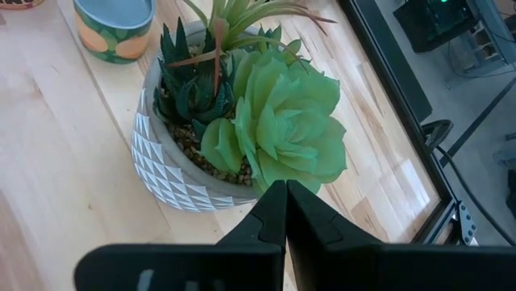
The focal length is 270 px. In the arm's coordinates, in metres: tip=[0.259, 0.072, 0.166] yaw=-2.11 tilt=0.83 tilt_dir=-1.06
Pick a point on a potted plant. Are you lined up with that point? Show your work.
Potted plant: at (237, 130)
Going straight down, the gripper lands at: (185, 219)
Error right in the image ≈ -0.015 m, ignoring height (the point only appears right of the landing spot because of the viewpoint)
Error up in the image ≈ 0.032 m
Image right, in the arm's axes = (cos(yaw), sin(yaw)) = (cos(-2.11), sin(-2.11)) = (-0.513, -0.858)
Image up, in the arm's axes = (-sin(yaw), cos(yaw)) = (0.858, -0.513)
Move = error right × image right + error up × image up = -0.015 × (-0.513, -0.858) + 0.032 × (0.858, -0.513) = (0.035, -0.004) m
Goal = tip + move = (0.259, 0.072) + (0.035, -0.004) = (0.294, 0.068) m
Distance to move = √(0.035² + (-0.004)²) = 0.035 m
Lined up (within 0.02 m)? 0.035 ≥ 0.02, so no
